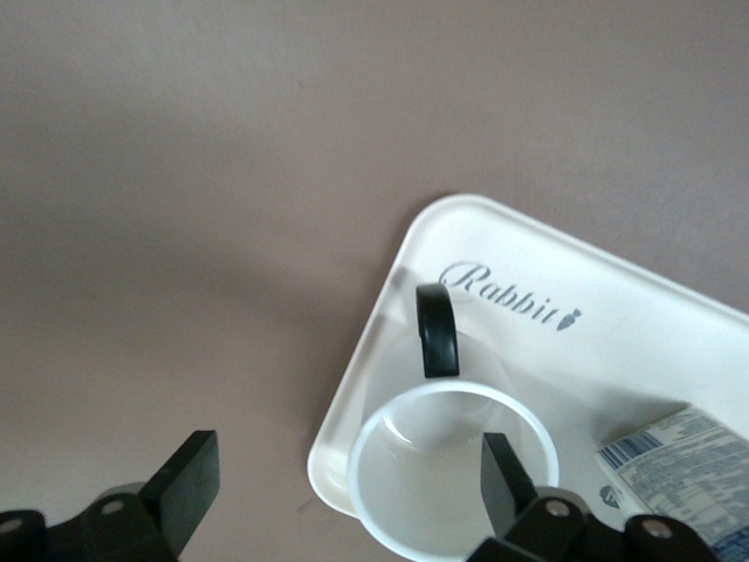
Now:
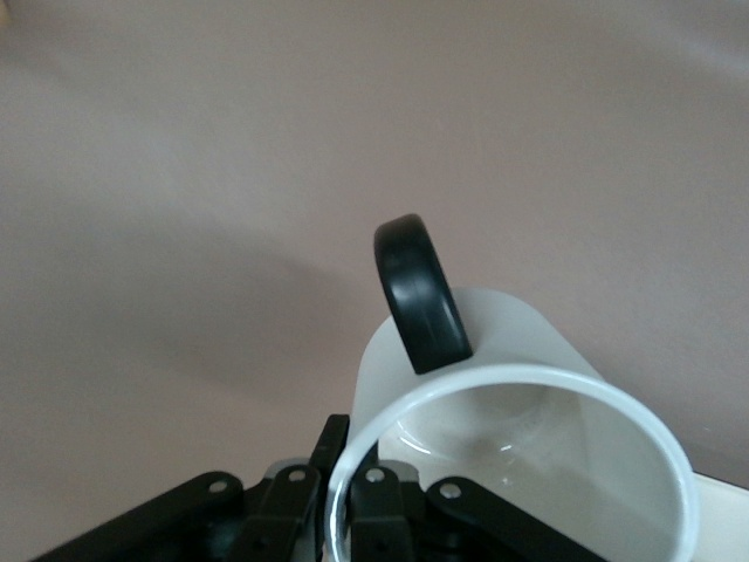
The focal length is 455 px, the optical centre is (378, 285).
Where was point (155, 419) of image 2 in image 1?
[3, 185]
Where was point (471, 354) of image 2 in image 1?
on the gripper
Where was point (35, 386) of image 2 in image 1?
out of view
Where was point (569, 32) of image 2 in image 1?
out of view
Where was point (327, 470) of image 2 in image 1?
on the gripper
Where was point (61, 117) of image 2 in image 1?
out of view
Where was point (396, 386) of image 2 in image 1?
moved
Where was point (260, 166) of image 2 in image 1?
out of view
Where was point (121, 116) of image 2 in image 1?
out of view
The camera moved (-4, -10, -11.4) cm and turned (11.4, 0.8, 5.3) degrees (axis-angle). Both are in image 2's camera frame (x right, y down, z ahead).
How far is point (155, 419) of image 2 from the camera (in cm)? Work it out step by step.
Match in image 1: (3, 185)
Lens distortion: small
With the camera's turn undone = (3, 185) rotated by (-11.4, -0.8, -5.3) degrees = (-5, 311)
Parallax in x = -5 − 155 = -160 px
Pixels from centre = -5 − 378 = -383 px
Depth = (focal length × move right − pixels from centre × move ahead) / parallax = (455 × (-4) − (-383) × (-11.4)) / (-160) = (-1820 − 4366.2) / (-160) = -6186.2 / (-160) = 38.7 cm
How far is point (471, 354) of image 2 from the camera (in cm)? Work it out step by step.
Match in image 1: it moves with the camera, so can't triangulate
Estimated depth ≈ 11.7 cm
